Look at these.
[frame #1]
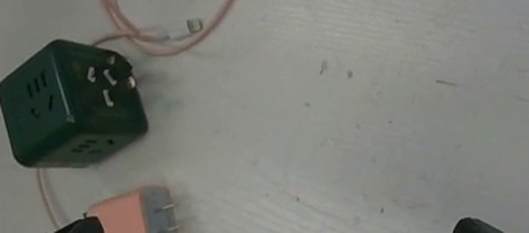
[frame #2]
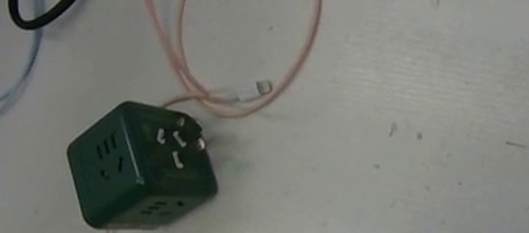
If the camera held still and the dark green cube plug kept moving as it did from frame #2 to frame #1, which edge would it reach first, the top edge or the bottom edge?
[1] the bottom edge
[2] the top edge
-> [2]
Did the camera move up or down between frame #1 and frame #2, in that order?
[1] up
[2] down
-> [1]
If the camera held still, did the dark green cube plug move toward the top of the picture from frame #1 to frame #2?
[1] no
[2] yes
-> [1]
